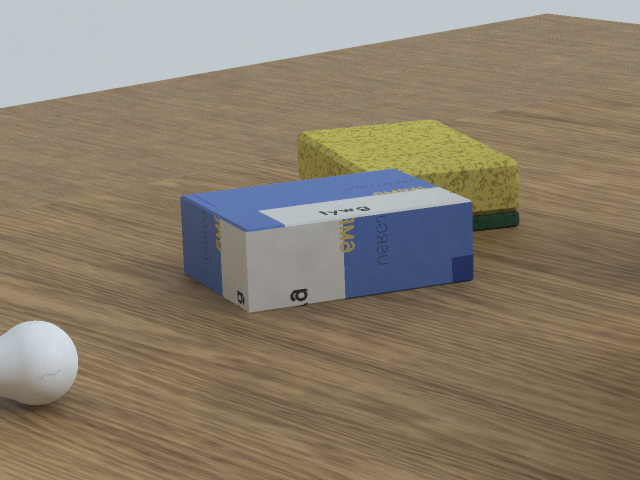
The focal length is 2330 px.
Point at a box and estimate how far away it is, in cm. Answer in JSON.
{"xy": [326, 239], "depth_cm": 79.3}
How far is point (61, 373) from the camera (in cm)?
68.7
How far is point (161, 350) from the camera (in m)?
0.749
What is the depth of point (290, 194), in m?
0.831
